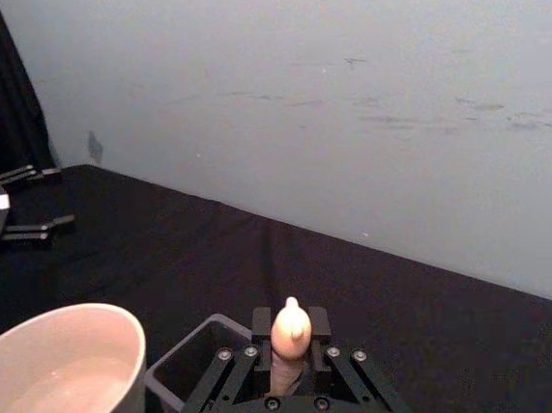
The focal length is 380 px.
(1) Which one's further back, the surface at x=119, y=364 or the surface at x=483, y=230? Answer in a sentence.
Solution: The surface at x=483, y=230 is the more distant one.
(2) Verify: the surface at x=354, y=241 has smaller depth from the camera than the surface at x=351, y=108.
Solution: no
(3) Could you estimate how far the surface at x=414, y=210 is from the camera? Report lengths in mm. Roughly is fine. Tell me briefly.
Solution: Roughly 421 mm from the viewpoint.
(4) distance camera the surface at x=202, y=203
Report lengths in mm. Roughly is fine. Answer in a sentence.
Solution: The depth is 619 mm.
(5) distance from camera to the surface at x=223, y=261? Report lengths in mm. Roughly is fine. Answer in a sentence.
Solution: I'd estimate 469 mm.
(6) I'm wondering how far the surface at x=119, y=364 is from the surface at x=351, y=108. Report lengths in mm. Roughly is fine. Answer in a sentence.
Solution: That's roughly 332 mm.
